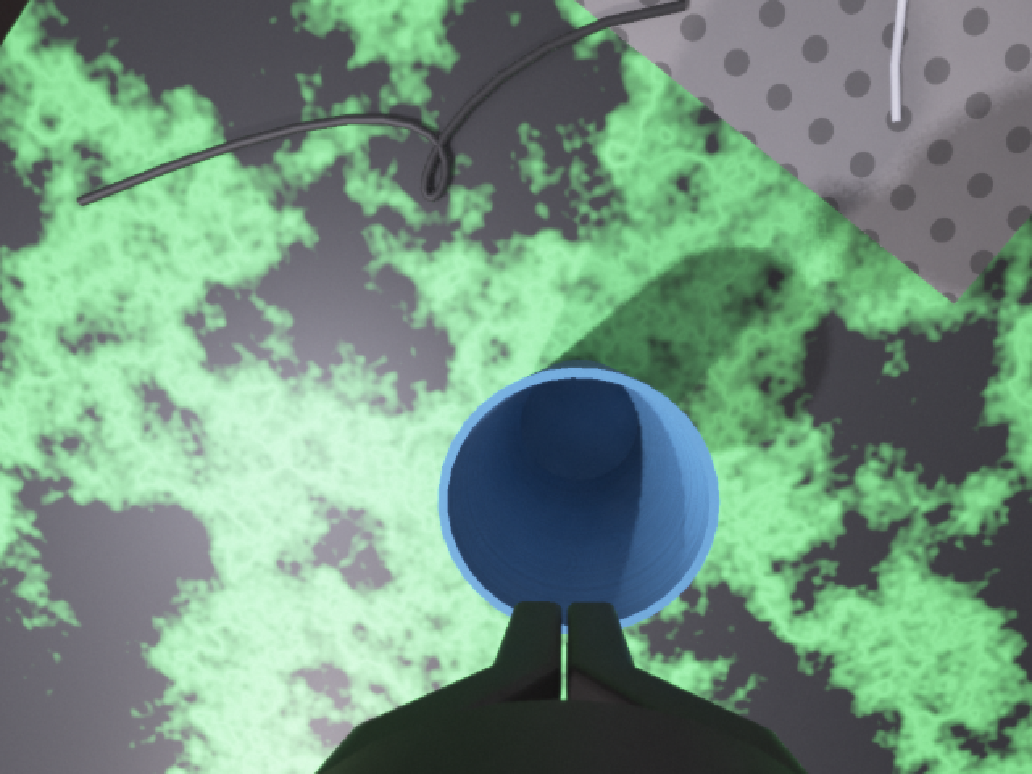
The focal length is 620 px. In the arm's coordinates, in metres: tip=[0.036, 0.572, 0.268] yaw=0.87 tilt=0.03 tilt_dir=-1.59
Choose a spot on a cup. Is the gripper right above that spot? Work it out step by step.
Cup: pixel (579, 494)
Spot straight below the gripper: (574, 415)
Offset right in the image ≈ 0.003 m
Offset up in the image ≈ -0.033 m
Image right, in the arm's axes = (cos(yaw), sin(yaw)) = (cos(0.87), sin(0.87)) = (0.645, 0.764)
Image up, in the arm's axes = (-sin(yaw), cos(yaw)) = (-0.764, 0.645)
Move = offset right * image right + offset up * image up = 0.003 * (0.645, 0.764) + (-0.033) * (-0.764, 0.645) = (0.027, -0.019) m
Target = tip + move = (0.036, 0.572) + (0.027, -0.019) = (0.063, 0.553) m
Distance to move = sqrt(0.027^2 + (-0.019)^2) = 0.033 m
Lined up (within 0.02 m)? 0.033 >= 0.02, so no
